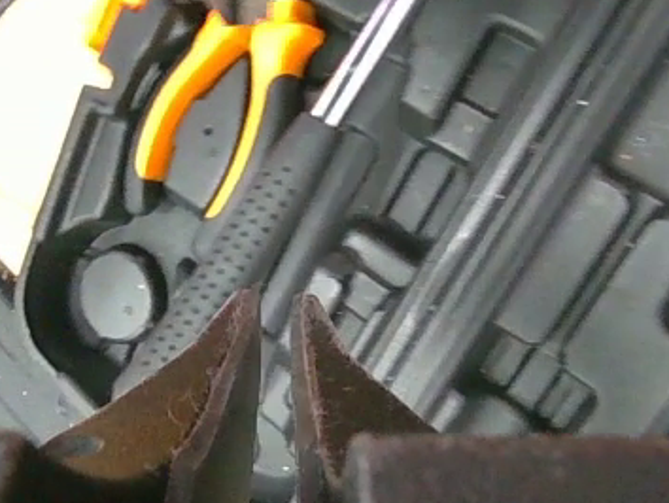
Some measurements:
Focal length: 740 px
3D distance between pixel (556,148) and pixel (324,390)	126 millimetres.
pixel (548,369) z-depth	226 millimetres.
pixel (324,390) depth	95 millimetres.
